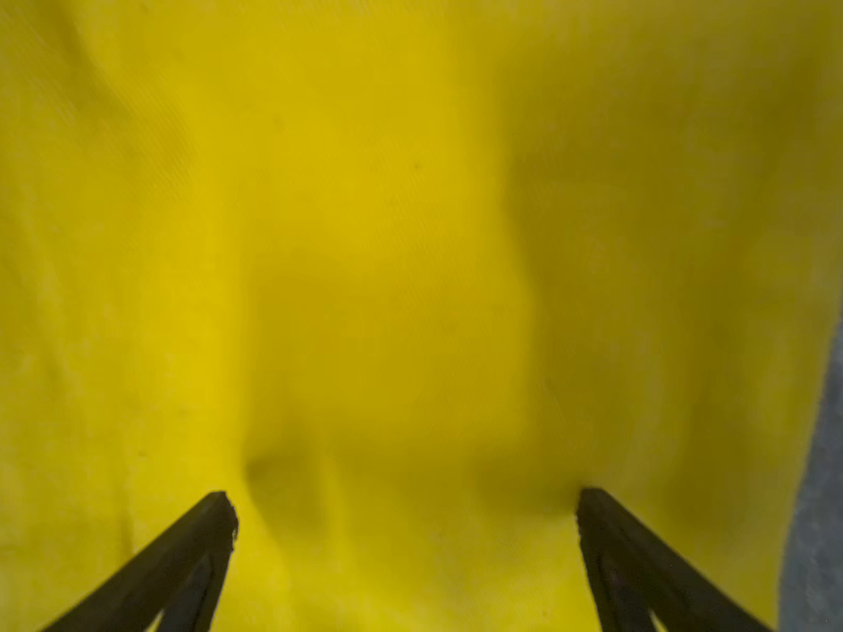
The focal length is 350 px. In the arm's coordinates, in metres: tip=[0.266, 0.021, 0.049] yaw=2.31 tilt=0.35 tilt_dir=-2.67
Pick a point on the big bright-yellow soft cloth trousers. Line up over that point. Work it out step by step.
Big bright-yellow soft cloth trousers: pixel (392, 266)
Spot straight below the gripper: (391, 496)
Error right in the image ≈ 0.001 m
Error up in the image ≈ 0.062 m
Image right, in the arm's axes = (cos(yaw), sin(yaw)) = (cos(2.31), sin(2.31)) = (-0.674, 0.739)
Image up, in the arm's axes = (-sin(yaw), cos(yaw)) = (-0.739, -0.674)
Move = error right · image right + error up · image up = 0.001 · (-0.674, 0.739) + 0.062 · (-0.739, -0.674) = (-0.046, -0.041) m
New position = tip + move = (0.266, 0.021) + (-0.046, -0.041) = (0.220, -0.020) m
Length of the move = √((-0.046)² + (-0.041)²) = 0.062 m
Lined up to begin with (within 0.02 m)? 0.062 ≥ 0.02, so no
